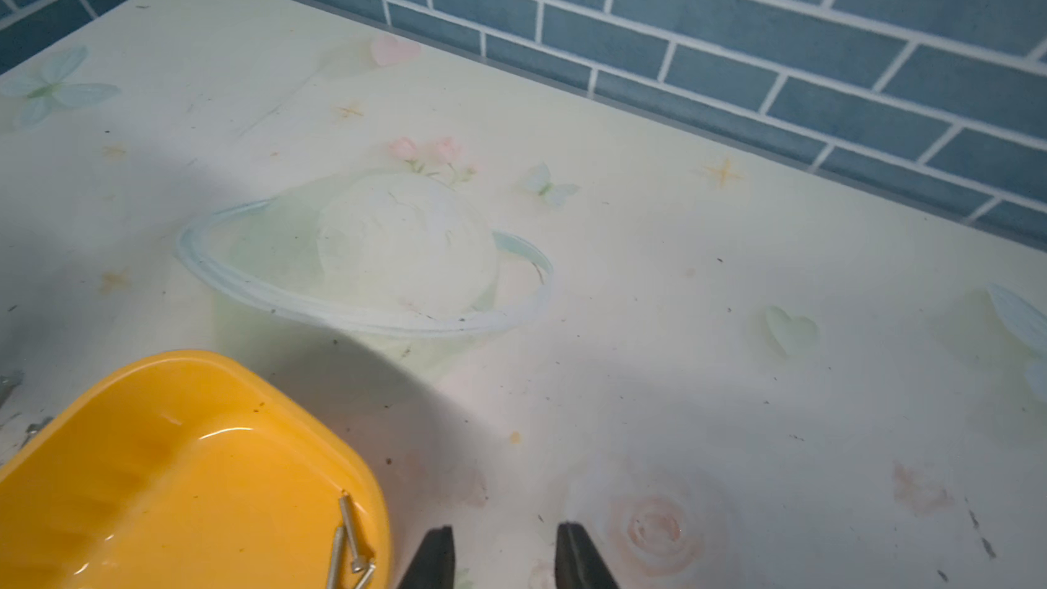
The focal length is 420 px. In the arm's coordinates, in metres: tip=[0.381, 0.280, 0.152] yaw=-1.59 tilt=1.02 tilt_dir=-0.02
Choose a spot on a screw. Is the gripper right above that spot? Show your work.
Screw: at (337, 542)
Where the gripper would land: (495, 566)
Offset right in the picture ≈ -0.082 m
Offset up in the picture ≈ 0.009 m
Picture right, in the arm's axes = (cos(yaw), sin(yaw)) = (cos(-1.59), sin(-1.59)) = (-0.019, -1.000)
Picture up, in the arm's axes = (-sin(yaw), cos(yaw)) = (1.000, -0.019)
Move = offset right * picture right + offset up * picture up = -0.082 * (-0.019, -1.000) + 0.009 * (1.000, -0.019) = (0.011, 0.082) m
Target = tip + move = (0.381, 0.280) + (0.011, 0.082) = (0.392, 0.362) m
Distance to move = sqrt(0.011^2 + 0.082^2) = 0.083 m
Lined up (within 0.02 m)? 0.083 >= 0.02, so no
